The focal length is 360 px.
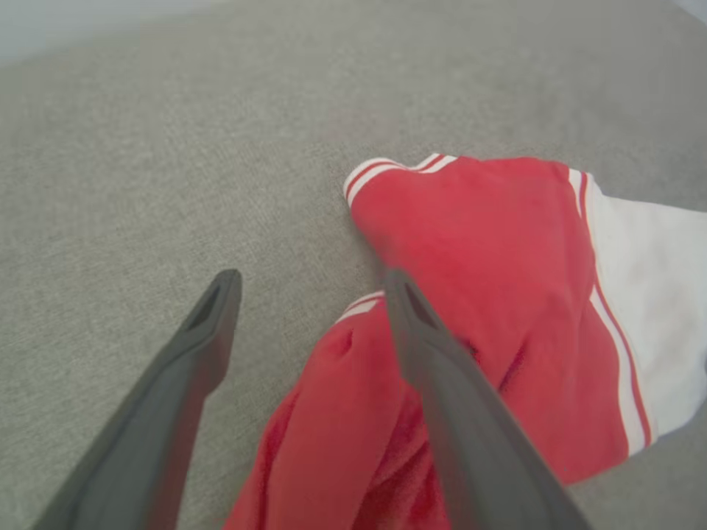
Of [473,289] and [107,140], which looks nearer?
[473,289]

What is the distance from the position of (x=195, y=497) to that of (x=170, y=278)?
0.318ft

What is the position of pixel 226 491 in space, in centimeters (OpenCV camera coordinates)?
(-5.2, 9.2, 14.2)

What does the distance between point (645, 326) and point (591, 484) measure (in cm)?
8.7

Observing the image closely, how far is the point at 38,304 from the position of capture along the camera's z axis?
156 millimetres

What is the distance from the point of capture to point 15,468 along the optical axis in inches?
5.10

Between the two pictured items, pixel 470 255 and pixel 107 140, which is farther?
pixel 107 140

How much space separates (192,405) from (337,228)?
0.14 meters

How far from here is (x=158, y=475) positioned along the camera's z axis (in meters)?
0.06

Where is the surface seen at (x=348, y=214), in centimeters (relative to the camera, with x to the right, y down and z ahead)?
(-0.3, -2.9, 20.3)

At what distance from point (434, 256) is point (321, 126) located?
0.13 m

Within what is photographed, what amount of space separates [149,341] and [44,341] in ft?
0.16

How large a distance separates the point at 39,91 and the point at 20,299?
15.7cm

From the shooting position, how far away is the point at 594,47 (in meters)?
0.33

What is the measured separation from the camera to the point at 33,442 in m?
0.13

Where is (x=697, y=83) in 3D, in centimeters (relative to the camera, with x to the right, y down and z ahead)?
(32.5, -17.1, 33.6)

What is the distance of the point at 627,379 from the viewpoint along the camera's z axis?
0.18m

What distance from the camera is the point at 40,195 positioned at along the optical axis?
7.06 inches

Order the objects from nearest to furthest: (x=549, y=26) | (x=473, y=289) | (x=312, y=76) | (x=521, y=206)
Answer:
(x=473, y=289) → (x=521, y=206) → (x=312, y=76) → (x=549, y=26)

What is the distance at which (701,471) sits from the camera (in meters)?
0.20

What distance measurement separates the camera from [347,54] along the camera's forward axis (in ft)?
0.88

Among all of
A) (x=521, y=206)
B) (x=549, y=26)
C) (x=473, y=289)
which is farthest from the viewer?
(x=549, y=26)

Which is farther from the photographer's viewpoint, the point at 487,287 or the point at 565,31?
the point at 565,31
